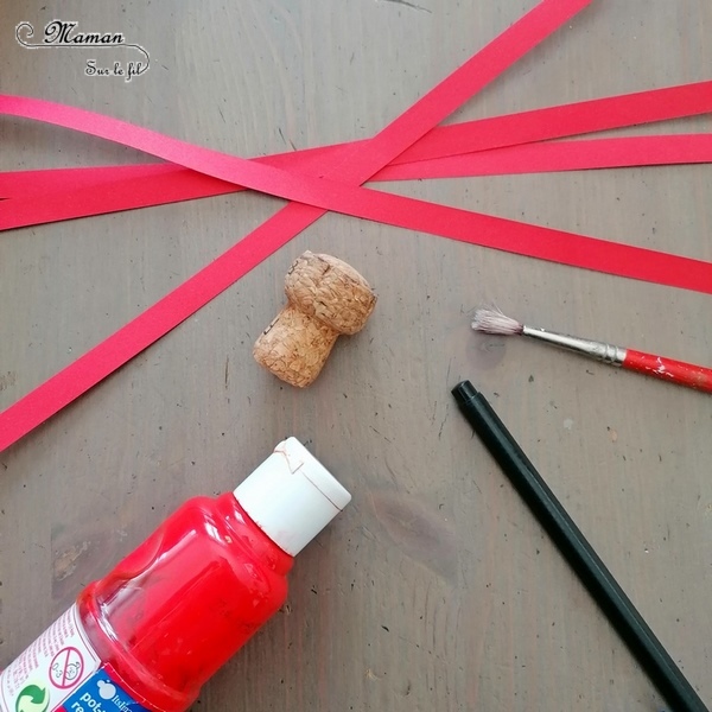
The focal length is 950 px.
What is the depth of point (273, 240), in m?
0.363
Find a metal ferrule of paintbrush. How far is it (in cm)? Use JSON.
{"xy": [579, 345], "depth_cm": 35.6}
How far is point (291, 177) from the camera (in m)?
0.364
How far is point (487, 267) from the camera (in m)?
0.363
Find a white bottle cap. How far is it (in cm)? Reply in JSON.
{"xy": [292, 496], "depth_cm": 31.8}
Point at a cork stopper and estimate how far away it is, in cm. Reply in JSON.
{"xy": [313, 317], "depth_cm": 33.8}
